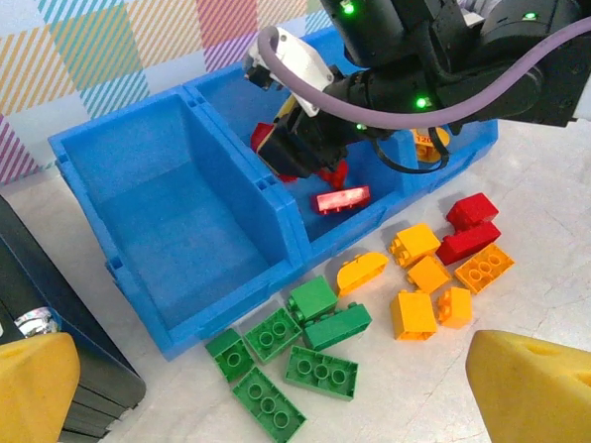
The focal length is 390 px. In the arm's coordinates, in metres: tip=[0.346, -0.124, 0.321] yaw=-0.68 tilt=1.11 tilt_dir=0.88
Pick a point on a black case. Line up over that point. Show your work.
Black case: at (16, 294)
Where the gripper would land: below the image
Gap right in the image ~ -0.125 m
Gap up in the image ~ 0.054 m
Image right, in the arm's axes = (cos(yaw), sin(yaw)) = (cos(-0.68), sin(-0.68)) = (0.778, -0.629)
Image up, in the arm's axes = (-sin(yaw), cos(yaw)) = (0.629, 0.778)
Move = gap right * image right + gap up * image up = -0.125 * (0.778, -0.629) + 0.054 * (0.629, 0.778) = (-0.063, 0.121) m
Goal = tip + move = (0.346, -0.124) + (-0.063, 0.121) = (0.283, -0.003) m
Length of the move = sqrt((-0.063)**2 + 0.121**2) = 0.136 m
Lined up to begin with (within 0.02 m)? 0.136 >= 0.02, so no
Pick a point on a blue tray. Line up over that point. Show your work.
Blue tray: at (170, 225)
Where the gripper would land: below the image
Gap right in the image ~ -0.111 m
Gap up in the image ~ 0.236 m
Image right, in the arm's axes = (cos(yaw), sin(yaw)) = (cos(-0.68), sin(-0.68)) = (0.778, -0.629)
Image up, in the arm's axes = (-sin(yaw), cos(yaw)) = (0.629, 0.778)
Move = gap right * image right + gap up * image up = -0.111 * (0.778, -0.629) + 0.236 * (0.629, 0.778) = (0.062, 0.253) m
Goal = tip + move = (0.346, -0.124) + (0.062, 0.253) = (0.408, 0.129) m
Length of the move = sqrt(0.062**2 + 0.253**2) = 0.260 m
Lined up to begin with (within 0.02 m)? 0.260 >= 0.02, so no
